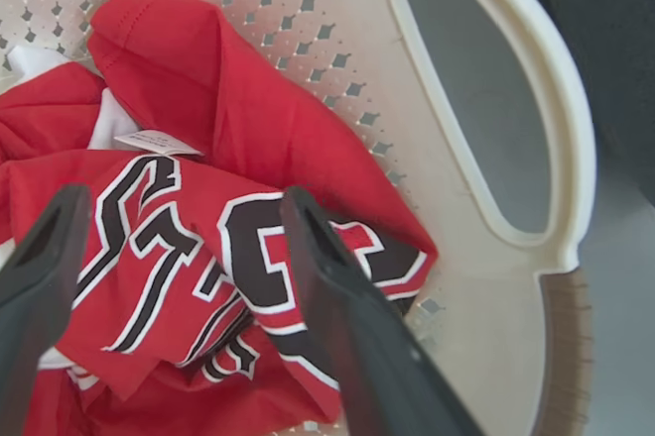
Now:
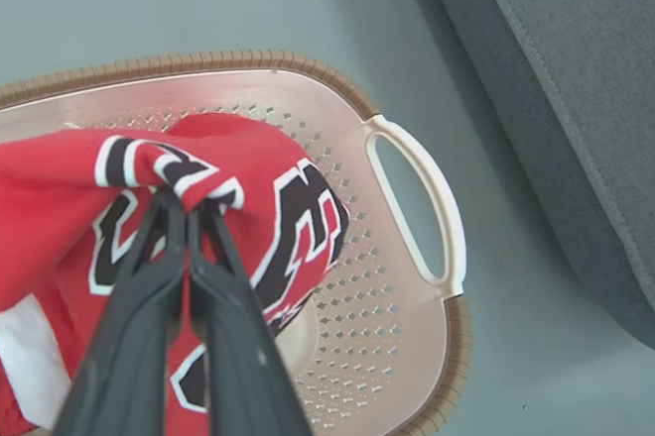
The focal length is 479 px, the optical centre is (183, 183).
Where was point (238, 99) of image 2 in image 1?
out of view
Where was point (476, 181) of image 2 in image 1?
[492, 36]
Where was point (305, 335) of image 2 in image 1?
hidden
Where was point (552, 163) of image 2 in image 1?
[619, 4]
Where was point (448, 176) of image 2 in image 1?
[456, 31]
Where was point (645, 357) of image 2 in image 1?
out of view
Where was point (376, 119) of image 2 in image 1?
out of view
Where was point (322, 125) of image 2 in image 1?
out of view
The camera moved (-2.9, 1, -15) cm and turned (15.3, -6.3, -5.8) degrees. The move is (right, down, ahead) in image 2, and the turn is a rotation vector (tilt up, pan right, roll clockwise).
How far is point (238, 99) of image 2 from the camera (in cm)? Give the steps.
Same point in image 1: out of view, so can't triangulate
Depth by eye ≈ 31.9 cm
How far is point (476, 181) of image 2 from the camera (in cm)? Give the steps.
Same point in image 1: (492, 36)
Lens distortion: small
Corrected for the turn = (492, 36) rotated by (-15.3, 6.3, 5.8) degrees = (566, 197)
Shift in x = 566 - 476 = 90 px
Pixels from centre = 566 - 183 = 383 px
Depth = (focal length * move right - pixels from centre * move ahead) / shift = (479 * (-2.9) - 383 * (-15)) / 90 = (-1389.1 - (-5745)) / 90 = 4355.9 / 90 = 48.4 cm
